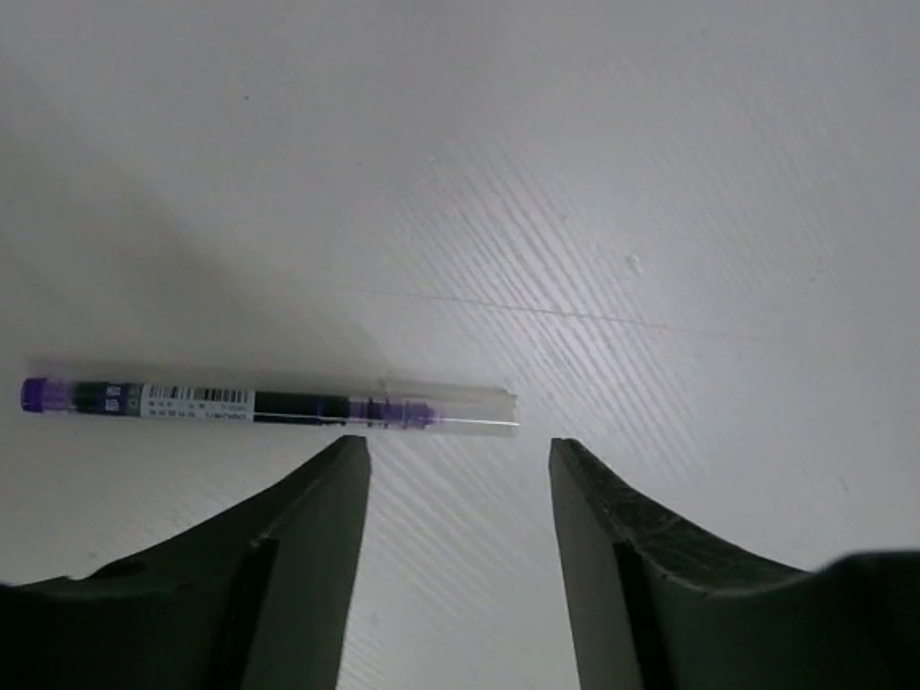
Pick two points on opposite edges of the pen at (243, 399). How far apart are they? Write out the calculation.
Real size: about 14.2 cm
Edge pixels: (21, 390), (514, 412)
Size in pixels = sqrt((514 - 21)^2 + (412 - 390)^2) = 493 px
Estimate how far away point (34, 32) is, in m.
0.150
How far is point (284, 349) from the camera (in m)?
0.186
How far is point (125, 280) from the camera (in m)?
0.169
